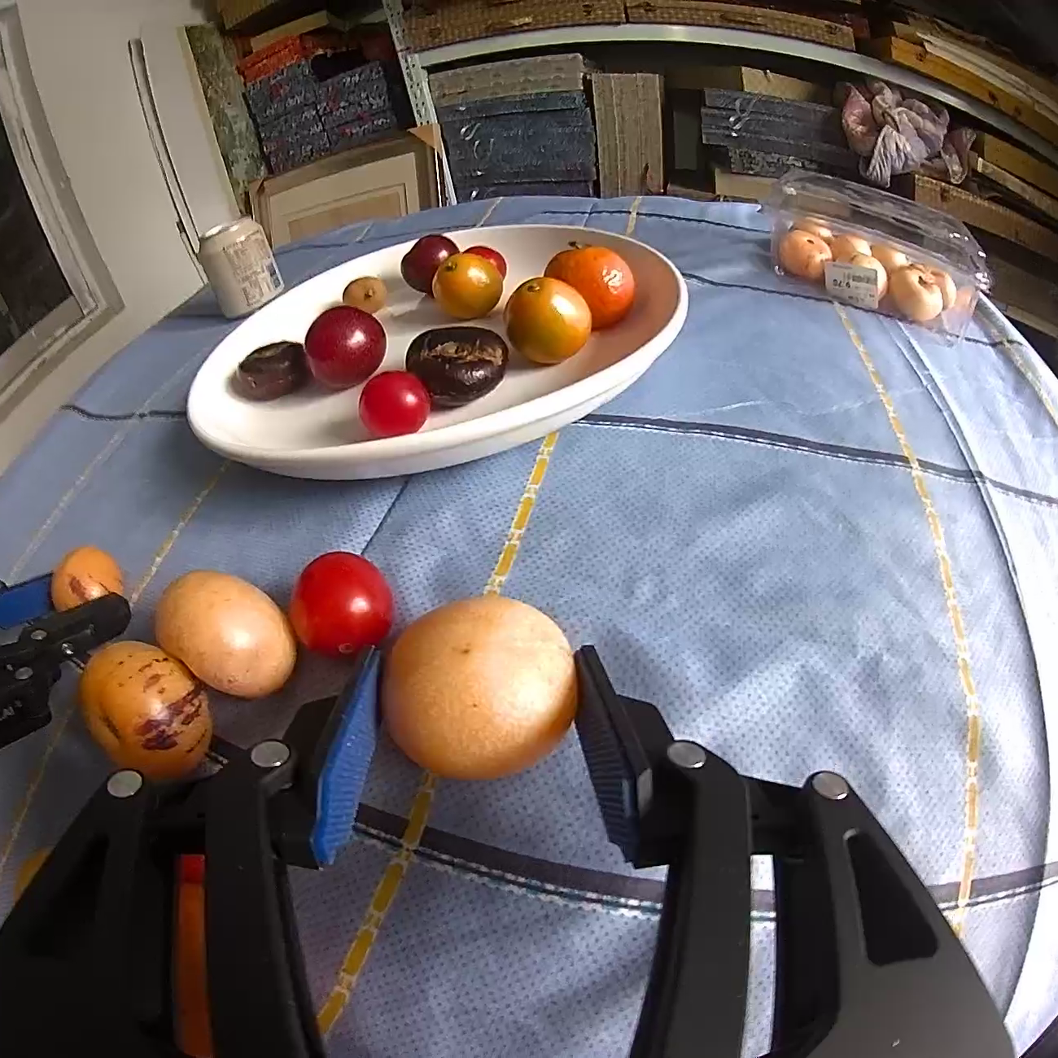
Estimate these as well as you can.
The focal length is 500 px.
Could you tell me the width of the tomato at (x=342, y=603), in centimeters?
about 2.9 cm
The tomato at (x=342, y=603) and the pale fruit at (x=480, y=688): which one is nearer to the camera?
the pale fruit
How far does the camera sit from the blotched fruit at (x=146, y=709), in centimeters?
about 10.7 cm
